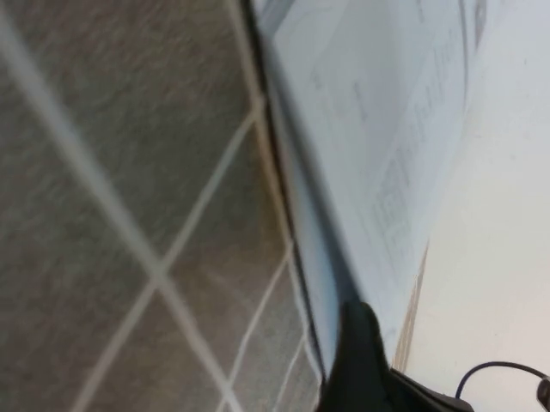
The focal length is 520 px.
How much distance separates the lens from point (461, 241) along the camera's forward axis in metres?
0.580

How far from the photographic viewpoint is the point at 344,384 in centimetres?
7.9

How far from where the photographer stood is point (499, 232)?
548 mm

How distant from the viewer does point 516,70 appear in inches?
16.45

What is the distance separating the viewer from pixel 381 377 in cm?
8.1

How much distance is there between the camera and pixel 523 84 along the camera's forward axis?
0.423 metres

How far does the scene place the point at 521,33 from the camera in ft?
1.307

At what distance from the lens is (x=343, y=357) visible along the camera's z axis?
8.7cm
